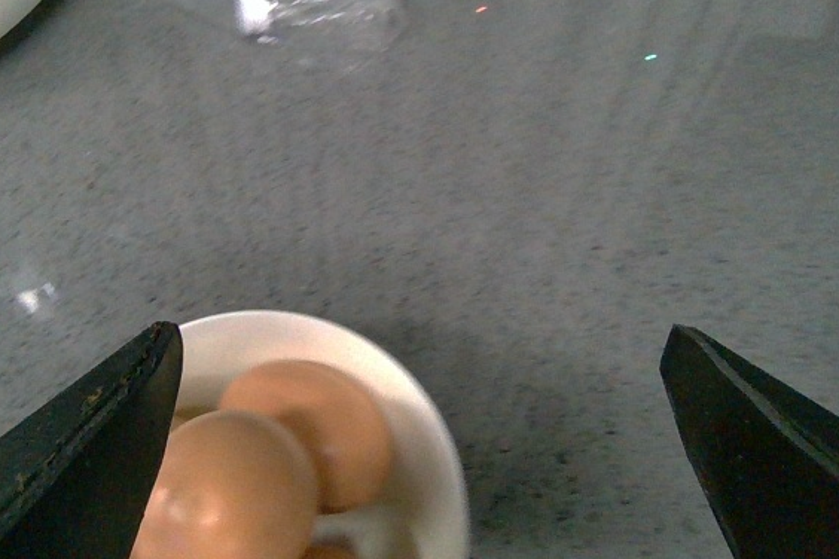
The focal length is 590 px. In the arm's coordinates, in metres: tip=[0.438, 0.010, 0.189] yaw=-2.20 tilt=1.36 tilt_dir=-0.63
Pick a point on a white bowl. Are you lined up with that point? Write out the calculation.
White bowl: pixel (418, 521)
Going straight down, the gripper lands at: (388, 547)
Error right in the image ≈ 0.008 m
Error up in the image ≈ 0.004 m
Image right, in the arm's axes = (cos(yaw), sin(yaw)) = (cos(-2.20), sin(-2.20)) = (-0.589, -0.808)
Image up, in the arm's axes = (-sin(yaw), cos(yaw)) = (0.808, -0.589)
Move = error right · image right + error up · image up = 0.008 · (-0.589, -0.808) + 0.004 · (0.808, -0.589) = (-0.001, -0.009) m
Goal = tip + move = (0.438, 0.010) + (-0.001, -0.009) = (0.437, 0.001) m
Distance to move = √((-0.001)² + (-0.009)²) = 0.009 m
Lined up (within 0.02 m)? 0.009 < 0.02, so yes
